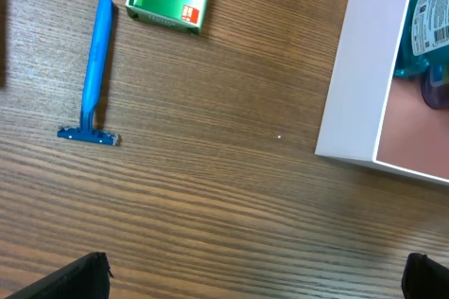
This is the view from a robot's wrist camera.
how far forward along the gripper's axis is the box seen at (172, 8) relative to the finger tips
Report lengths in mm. 188
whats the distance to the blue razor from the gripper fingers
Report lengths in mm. 204
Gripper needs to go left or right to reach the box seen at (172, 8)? left
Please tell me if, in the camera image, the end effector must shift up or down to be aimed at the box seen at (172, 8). up
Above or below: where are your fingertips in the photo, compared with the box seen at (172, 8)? below
